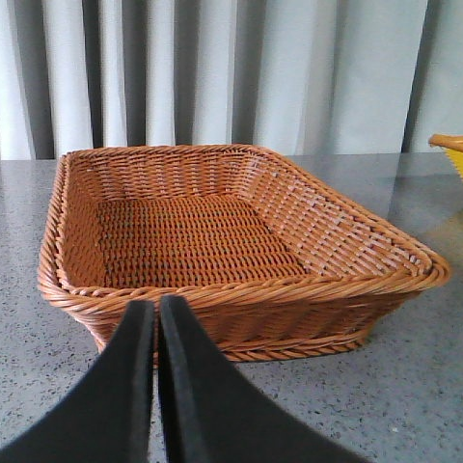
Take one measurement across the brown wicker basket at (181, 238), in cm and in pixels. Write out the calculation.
Physical span ≈ 24.5 cm
Opposite edges: (44, 236), (448, 270)
Apparent span = √((448 - 44)² + (270 - 236)²) = 405 px
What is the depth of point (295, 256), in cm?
40.8
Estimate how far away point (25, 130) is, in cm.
73.2
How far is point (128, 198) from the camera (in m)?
0.539
